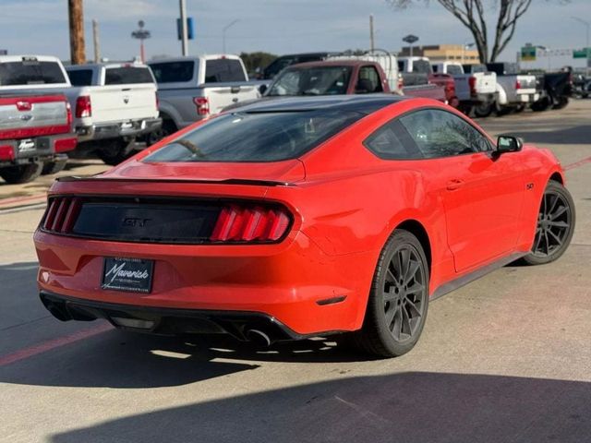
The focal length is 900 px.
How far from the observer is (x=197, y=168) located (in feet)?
16.8

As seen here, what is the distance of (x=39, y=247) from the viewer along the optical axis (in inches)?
204

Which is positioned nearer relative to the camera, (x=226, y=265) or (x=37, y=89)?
(x=226, y=265)

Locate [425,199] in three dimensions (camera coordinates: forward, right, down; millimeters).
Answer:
(5324, 764, -128)

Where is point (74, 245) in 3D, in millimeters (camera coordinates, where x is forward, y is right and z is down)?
(4875, -1193, 127)

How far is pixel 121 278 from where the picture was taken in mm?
4695

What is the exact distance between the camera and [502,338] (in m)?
5.46

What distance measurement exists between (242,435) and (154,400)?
2.32 ft

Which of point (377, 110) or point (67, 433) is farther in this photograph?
point (377, 110)

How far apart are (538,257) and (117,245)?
12.8ft

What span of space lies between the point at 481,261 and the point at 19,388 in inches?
121

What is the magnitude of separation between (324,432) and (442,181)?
2.04 metres

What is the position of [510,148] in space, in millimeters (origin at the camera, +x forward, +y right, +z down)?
(6375, 1514, -518)

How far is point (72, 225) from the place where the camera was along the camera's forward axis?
16.4 feet

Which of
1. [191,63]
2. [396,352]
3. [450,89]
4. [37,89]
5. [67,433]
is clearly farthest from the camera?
[450,89]

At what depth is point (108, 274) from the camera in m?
4.75

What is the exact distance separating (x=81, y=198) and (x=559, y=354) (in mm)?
2810

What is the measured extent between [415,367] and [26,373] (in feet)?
7.26

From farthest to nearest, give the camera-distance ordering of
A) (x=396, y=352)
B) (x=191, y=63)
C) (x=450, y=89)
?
(x=450, y=89) > (x=191, y=63) > (x=396, y=352)

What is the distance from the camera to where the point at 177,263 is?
4504 millimetres

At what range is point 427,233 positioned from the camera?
5348mm

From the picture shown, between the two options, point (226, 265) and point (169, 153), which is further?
point (169, 153)

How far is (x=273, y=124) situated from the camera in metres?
5.73
